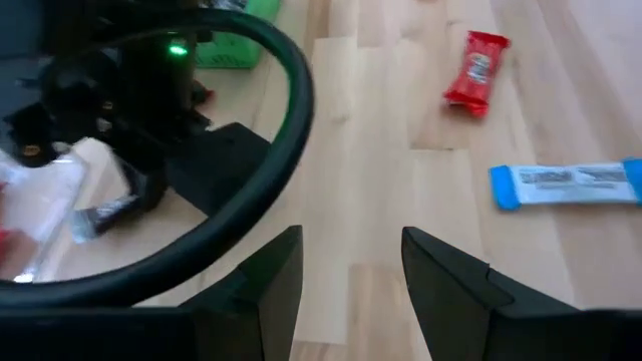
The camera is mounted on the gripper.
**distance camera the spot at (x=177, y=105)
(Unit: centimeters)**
Roughly 19.4 centimeters.

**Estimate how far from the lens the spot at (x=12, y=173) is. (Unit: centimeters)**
Roughly 29.5 centimeters.

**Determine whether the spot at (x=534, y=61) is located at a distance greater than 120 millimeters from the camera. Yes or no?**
Yes.

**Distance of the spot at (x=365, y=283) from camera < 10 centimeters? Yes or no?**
No.

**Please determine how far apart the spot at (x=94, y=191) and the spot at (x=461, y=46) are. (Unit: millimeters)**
Roughly 353 millimeters.

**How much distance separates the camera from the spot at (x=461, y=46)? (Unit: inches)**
Roughly 11.9 inches.

